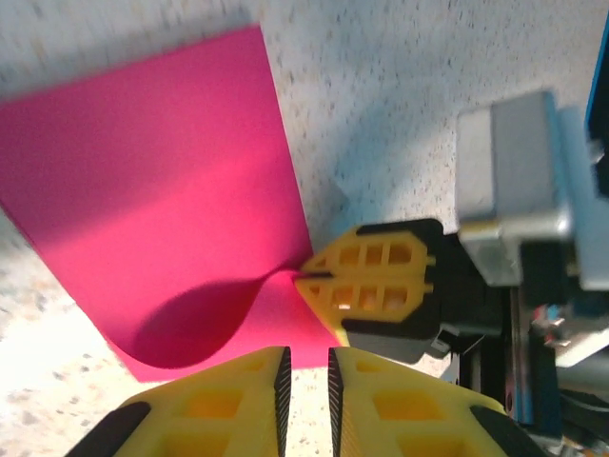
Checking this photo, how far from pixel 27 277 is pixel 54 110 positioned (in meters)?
0.048

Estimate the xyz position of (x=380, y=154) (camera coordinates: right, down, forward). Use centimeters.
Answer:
(4.2, -4.1, 20.6)

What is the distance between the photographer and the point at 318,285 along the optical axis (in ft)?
0.554

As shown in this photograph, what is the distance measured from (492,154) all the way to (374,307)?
0.080 meters

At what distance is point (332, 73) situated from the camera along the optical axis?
167 millimetres

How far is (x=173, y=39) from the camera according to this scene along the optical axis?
0.383 feet

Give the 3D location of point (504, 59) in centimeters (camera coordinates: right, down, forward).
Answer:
(15.6, -13.1, 28.6)

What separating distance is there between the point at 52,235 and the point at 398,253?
0.126m

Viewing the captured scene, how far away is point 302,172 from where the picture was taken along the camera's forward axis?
16.9cm

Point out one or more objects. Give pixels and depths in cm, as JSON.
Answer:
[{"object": "sheet", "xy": [163, 171], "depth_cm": 12.5}]

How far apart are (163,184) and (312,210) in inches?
2.99

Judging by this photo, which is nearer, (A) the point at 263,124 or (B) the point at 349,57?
(A) the point at 263,124

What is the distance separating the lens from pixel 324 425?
240mm

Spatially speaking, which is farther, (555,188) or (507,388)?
(507,388)

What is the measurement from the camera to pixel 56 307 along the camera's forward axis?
0.372 feet

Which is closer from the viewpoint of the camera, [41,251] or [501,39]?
[41,251]

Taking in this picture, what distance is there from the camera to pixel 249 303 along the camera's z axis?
0.164 meters

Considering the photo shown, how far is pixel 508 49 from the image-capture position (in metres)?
0.286
